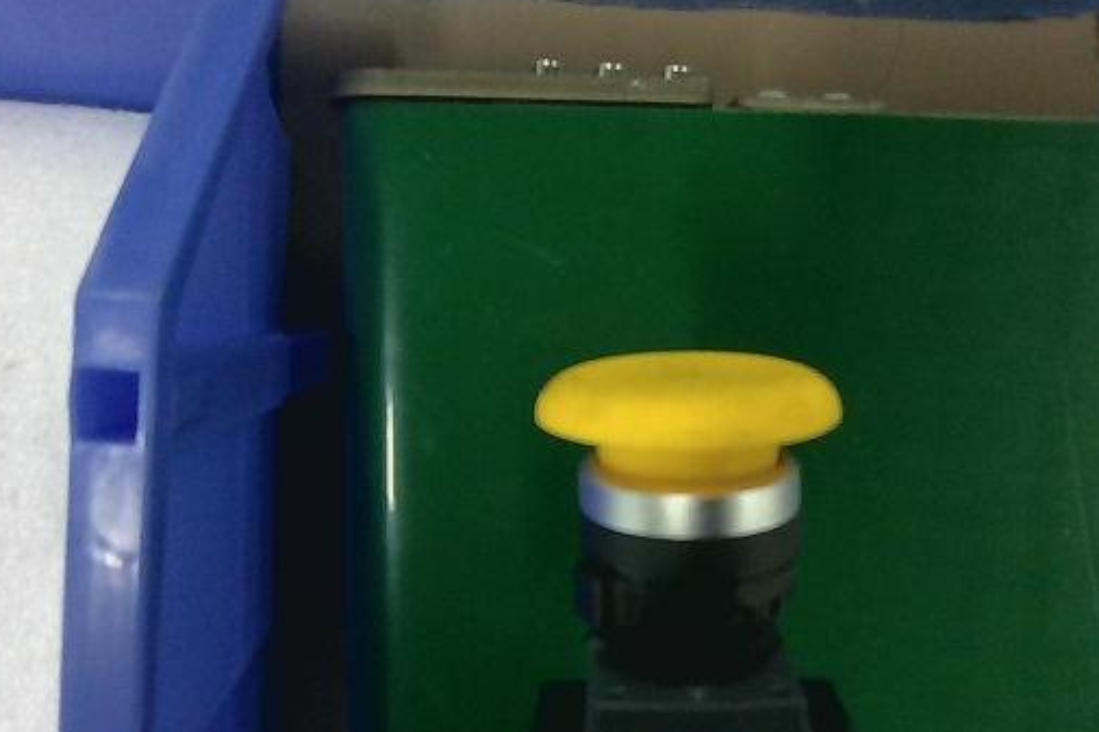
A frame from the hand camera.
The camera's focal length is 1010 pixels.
**Question:** How big is the yellow button seen at column 693, row 420 along its longest side?
**Answer:** 40 mm.

**Question:** Tell me the distance between the camera and the yellow button seen at column 693, row 420.
**Answer:** Roughly 124 mm.

